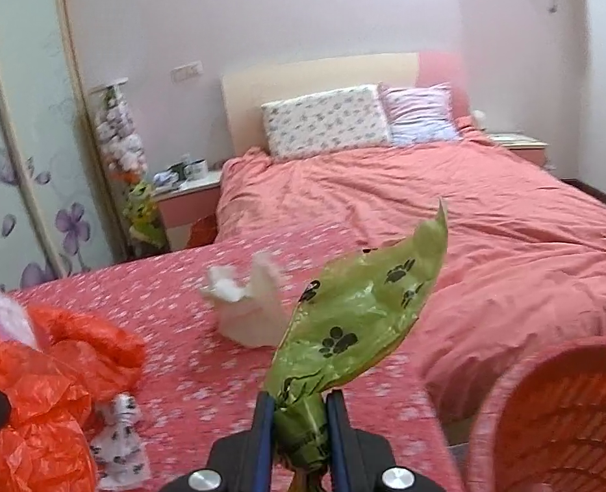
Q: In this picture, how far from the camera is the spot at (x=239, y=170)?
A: 2025 mm
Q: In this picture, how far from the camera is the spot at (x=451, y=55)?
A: 2226 mm
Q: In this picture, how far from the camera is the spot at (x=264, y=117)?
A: 2162 mm
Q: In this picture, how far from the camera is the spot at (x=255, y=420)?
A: 97 mm
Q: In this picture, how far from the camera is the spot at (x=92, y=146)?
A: 2200 mm
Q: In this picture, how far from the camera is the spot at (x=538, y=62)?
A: 2276 mm
